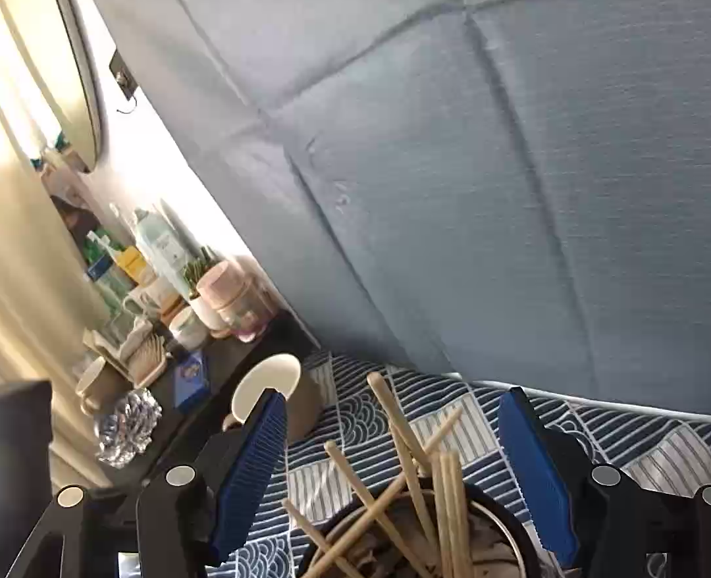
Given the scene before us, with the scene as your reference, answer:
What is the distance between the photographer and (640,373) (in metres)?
0.240

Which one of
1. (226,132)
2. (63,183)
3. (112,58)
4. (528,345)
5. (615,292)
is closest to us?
(615,292)

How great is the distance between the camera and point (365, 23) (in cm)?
18.6

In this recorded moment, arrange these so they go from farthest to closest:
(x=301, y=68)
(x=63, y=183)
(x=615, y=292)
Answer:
(x=63, y=183), (x=301, y=68), (x=615, y=292)

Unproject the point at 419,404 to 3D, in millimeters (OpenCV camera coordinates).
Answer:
(65, 120, 406)

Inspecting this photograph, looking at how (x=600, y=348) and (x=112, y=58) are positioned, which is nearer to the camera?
(x=600, y=348)

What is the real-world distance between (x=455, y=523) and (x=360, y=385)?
329 mm

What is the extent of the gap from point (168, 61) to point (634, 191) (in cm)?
39.4

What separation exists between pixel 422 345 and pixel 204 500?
343 millimetres

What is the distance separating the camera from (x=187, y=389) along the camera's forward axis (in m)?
0.513

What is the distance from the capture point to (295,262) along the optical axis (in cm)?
44.0

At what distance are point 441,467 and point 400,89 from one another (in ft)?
0.628

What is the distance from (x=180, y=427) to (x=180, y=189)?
313 millimetres

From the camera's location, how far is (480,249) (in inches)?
10.11

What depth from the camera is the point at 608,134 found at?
150 millimetres

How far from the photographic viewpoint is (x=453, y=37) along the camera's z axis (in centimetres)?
16.5

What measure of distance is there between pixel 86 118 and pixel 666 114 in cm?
70.9

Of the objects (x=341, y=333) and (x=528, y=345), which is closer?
(x=528, y=345)

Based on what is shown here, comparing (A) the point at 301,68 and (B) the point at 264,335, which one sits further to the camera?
(B) the point at 264,335

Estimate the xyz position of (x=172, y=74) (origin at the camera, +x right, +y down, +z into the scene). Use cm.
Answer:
(-18.2, -20.8, 32.7)

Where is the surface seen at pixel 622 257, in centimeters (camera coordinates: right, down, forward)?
(14.7, -1.8, 19.0)

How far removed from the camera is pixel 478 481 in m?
0.305

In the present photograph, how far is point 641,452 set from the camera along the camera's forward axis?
241 millimetres
